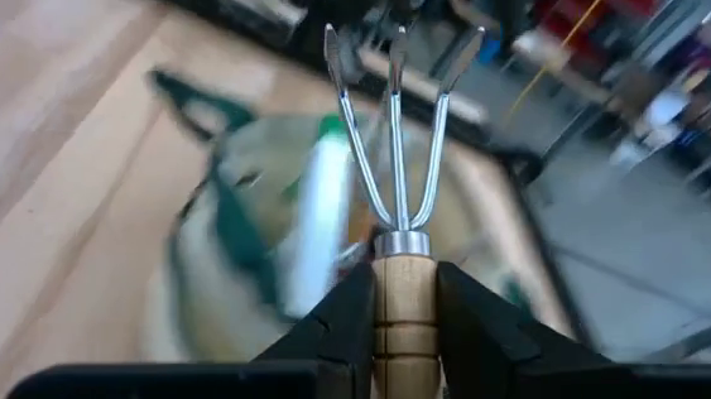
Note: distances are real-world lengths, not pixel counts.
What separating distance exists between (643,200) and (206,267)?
4622 mm

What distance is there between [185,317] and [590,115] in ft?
9.327

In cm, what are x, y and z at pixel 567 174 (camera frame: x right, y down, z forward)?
(173.4, -20.1, 331.2)

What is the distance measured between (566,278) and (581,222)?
265.2cm

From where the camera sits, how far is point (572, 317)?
469mm

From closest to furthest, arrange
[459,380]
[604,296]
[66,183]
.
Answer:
1. [459,380]
2. [66,183]
3. [604,296]

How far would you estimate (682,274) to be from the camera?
3123 millimetres

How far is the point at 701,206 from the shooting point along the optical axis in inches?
182.94

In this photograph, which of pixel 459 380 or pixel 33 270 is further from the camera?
pixel 33 270

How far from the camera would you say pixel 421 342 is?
0.089 m

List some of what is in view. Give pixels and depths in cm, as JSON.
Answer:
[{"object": "three-pronged hand rake", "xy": [395, 119], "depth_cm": 11.9}]

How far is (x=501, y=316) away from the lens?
0.239ft

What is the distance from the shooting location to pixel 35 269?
0.778ft

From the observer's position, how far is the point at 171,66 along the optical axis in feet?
1.393

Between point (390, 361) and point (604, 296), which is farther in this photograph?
point (604, 296)

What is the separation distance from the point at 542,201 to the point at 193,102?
8.920ft

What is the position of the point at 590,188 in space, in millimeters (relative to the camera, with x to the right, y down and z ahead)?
(1951, -89, 3356)

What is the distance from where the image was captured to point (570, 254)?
7.947 feet
